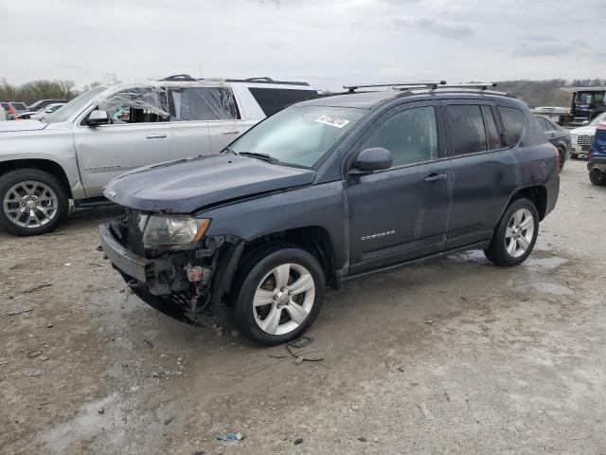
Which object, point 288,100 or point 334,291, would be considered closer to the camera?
point 334,291

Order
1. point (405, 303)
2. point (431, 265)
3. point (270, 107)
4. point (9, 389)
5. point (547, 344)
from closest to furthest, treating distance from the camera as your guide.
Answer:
point (9, 389), point (547, 344), point (405, 303), point (431, 265), point (270, 107)

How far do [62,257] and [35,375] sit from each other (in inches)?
101

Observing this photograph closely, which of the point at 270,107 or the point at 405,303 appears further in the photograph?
the point at 270,107

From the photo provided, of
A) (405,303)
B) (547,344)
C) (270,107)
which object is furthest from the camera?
(270,107)

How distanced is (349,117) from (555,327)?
2.37 meters

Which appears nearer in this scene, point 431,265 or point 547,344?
point 547,344

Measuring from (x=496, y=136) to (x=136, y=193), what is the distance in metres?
3.43

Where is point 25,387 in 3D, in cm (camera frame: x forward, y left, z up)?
(311, 175, -101)

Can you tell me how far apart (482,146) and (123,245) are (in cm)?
332

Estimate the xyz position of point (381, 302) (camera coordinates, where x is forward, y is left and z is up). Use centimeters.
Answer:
(444, -70, -68)

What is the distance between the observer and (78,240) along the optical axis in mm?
6195

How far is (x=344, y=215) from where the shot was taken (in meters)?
3.68

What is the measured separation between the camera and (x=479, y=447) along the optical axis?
2.58 m

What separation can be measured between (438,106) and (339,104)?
878 millimetres

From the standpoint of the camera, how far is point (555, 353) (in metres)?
3.55

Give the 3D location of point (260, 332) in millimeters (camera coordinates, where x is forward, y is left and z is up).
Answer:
(3455, 296, -734)

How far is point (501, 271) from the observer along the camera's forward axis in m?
5.25

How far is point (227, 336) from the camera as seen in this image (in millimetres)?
3766

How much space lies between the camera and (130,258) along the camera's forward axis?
10.8 feet

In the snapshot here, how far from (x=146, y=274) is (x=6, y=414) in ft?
3.60

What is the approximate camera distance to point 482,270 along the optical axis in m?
5.28

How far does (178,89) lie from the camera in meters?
7.07
